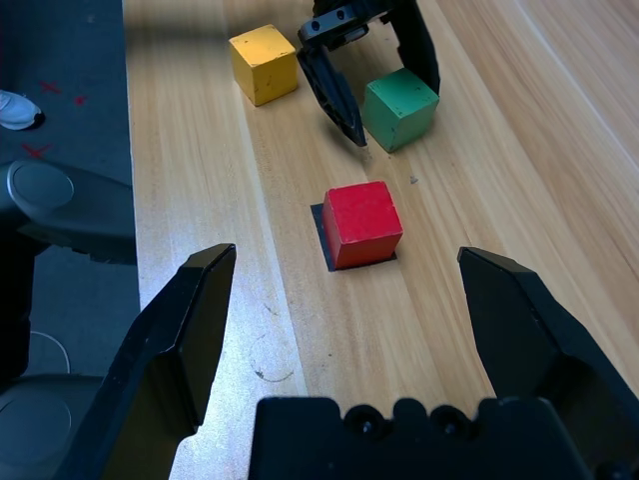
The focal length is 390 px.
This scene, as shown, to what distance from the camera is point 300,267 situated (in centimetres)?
26.5

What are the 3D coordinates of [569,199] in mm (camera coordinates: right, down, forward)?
(198, -32, 301)

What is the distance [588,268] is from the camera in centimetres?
27.3

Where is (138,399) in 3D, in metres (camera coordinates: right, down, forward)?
(-0.031, 0.028, 0.069)

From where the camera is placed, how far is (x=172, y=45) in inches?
14.14

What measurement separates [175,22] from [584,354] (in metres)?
0.420

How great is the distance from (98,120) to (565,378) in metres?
1.400

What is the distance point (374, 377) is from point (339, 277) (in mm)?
67

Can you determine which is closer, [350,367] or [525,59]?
[350,367]

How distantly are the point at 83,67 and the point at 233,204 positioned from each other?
137.9cm

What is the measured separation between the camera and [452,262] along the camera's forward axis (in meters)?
0.273

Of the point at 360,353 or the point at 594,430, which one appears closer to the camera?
the point at 594,430

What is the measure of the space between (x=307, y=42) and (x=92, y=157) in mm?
1102

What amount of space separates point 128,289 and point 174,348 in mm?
1041

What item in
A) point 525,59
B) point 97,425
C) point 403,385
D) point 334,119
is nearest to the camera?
point 97,425

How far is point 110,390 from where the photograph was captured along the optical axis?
0.228 feet

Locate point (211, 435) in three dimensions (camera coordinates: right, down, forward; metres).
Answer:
(-0.057, 0.107, 0.215)

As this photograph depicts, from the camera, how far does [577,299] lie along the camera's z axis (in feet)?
0.860

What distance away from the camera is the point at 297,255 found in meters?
0.269

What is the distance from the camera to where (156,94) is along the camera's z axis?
330mm

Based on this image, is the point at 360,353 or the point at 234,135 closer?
the point at 360,353

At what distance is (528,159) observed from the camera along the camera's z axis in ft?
1.047

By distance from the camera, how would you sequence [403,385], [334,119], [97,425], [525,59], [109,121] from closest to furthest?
[97,425]
[403,385]
[334,119]
[525,59]
[109,121]
